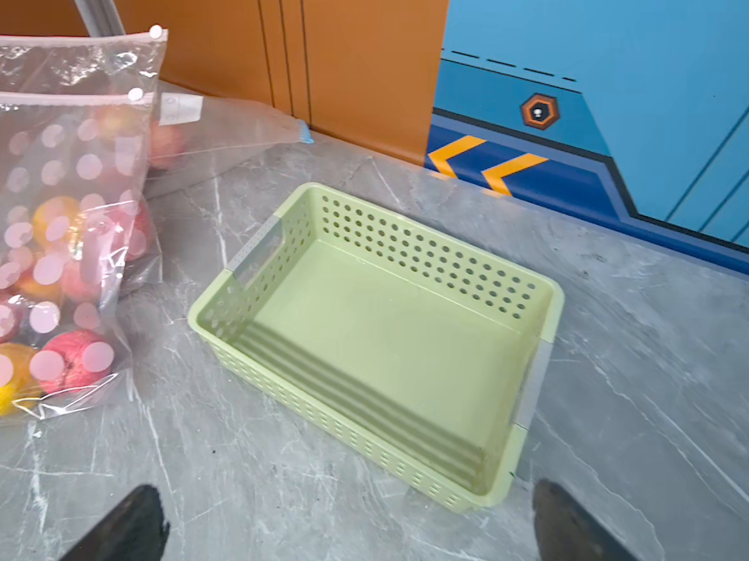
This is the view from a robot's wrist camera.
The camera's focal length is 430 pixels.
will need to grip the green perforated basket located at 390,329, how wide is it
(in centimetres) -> About 29.8 centimetres.
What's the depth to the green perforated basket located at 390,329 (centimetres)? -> About 47.1 centimetres.
